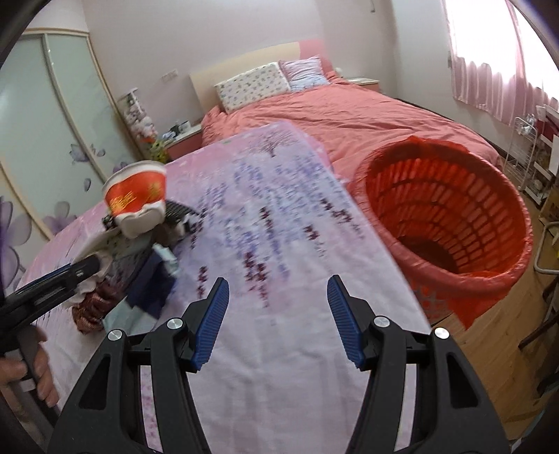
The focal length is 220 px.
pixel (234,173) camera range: 12.8 inches.
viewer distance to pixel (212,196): 11.5 inches.
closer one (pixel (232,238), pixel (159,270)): Pixel (159,270).
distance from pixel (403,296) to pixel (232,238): 6.8 inches.
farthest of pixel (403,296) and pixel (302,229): Pixel (302,229).
